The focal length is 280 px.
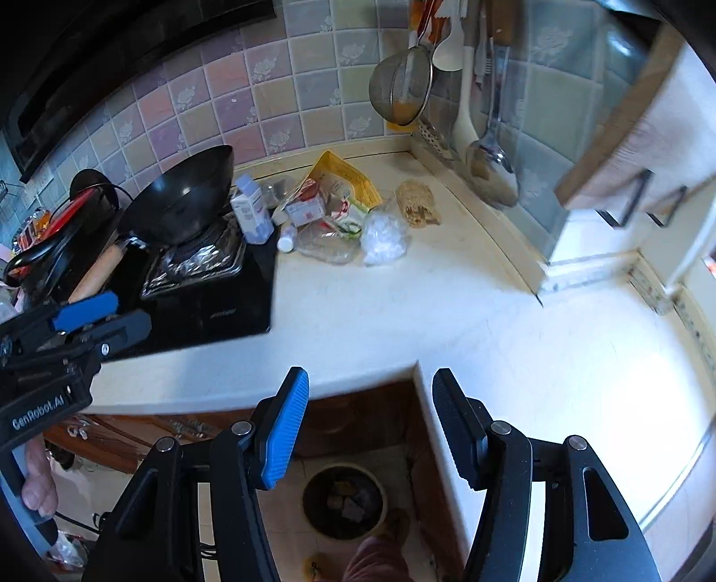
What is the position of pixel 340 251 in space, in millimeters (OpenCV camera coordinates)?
(-37, -75, 365)

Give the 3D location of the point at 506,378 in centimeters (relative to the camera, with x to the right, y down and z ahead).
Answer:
(14.4, 7.4, 25.5)

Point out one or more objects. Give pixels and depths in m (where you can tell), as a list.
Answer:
- cabinet door (627, 133)
- yellow bag (342, 176): 0.377 m

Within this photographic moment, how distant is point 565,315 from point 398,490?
774 mm

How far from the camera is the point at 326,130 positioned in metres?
0.556

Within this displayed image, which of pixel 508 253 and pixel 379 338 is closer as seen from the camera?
pixel 379 338

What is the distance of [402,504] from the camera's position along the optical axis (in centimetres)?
73.0

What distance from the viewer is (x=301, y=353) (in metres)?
0.293

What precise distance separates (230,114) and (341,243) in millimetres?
464

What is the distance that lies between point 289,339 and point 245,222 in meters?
0.201

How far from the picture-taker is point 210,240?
39.5 cm

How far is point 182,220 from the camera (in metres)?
0.302

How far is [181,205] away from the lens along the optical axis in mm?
279

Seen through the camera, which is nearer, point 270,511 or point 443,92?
point 443,92

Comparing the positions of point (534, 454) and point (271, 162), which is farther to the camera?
point (271, 162)

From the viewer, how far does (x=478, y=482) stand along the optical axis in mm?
63

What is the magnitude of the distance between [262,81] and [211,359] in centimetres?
57.8

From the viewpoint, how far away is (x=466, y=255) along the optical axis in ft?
1.205
